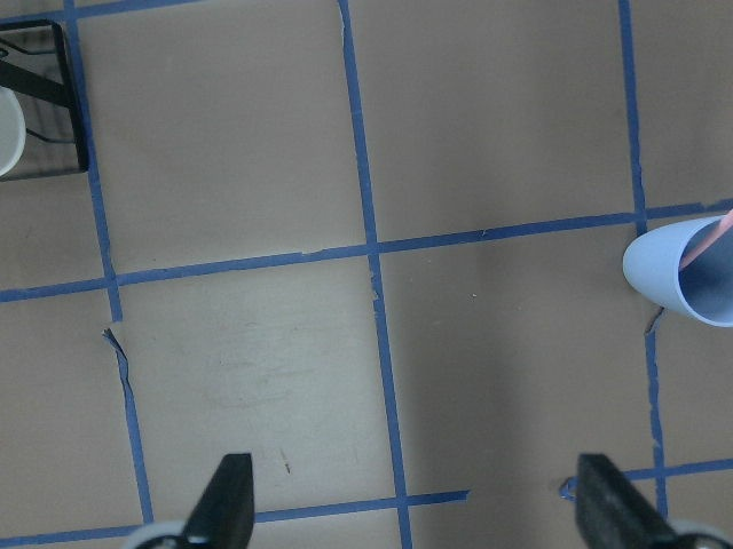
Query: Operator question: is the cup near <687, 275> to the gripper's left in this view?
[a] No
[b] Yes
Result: [a] No
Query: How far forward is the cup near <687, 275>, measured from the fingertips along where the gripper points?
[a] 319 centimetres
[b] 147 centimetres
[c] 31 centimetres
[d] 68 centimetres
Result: [c] 31 centimetres
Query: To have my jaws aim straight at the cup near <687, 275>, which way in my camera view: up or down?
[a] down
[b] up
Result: [b] up
